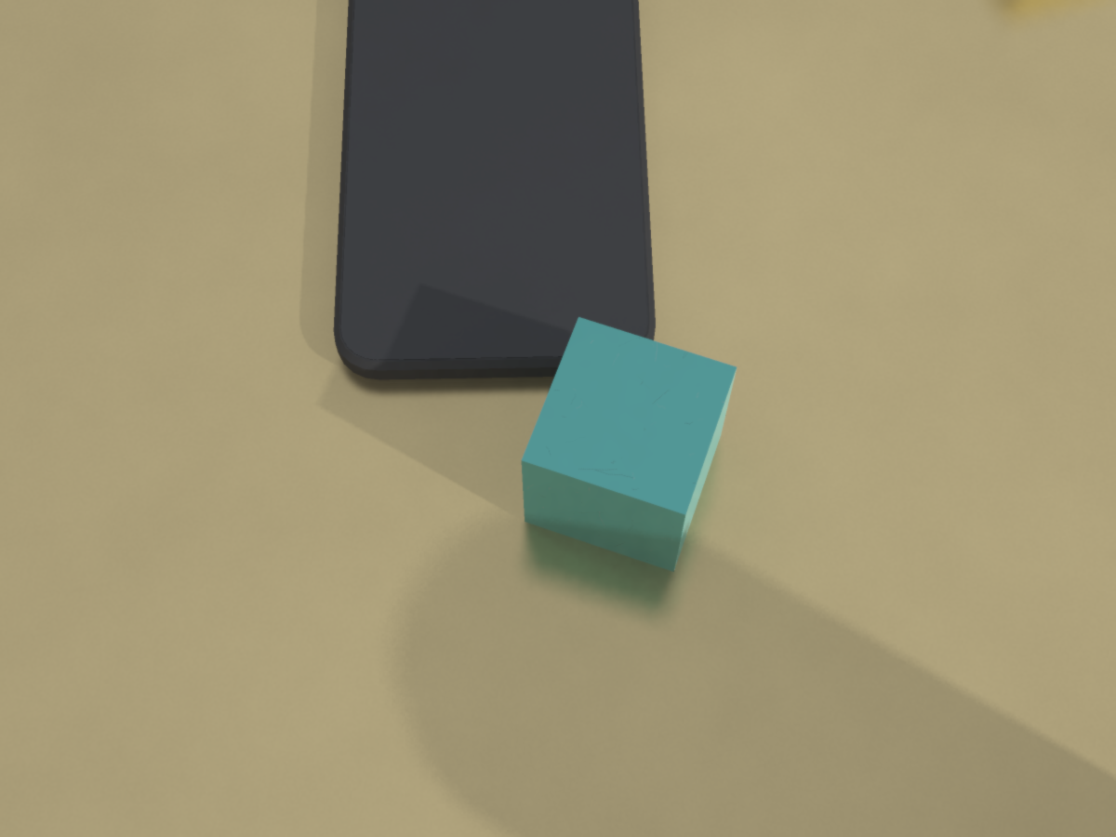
depth check: the block near x=625, y=443 vs the surface at x=842, y=156, which is farther
[1] the block near x=625, y=443 [2] the surface at x=842, y=156
2
What's the as-the-crow-flies distance from the block near x=625, y=443 to the surface at x=566, y=297?
[1] 1.1 inches [2] 2.3 inches
2
Compute the norm of the vector from the surface at x=225, y=778 to the surface at x=548, y=166.
[1] 6.5 inches [2] 19.9 inches [3] 11.4 inches
1
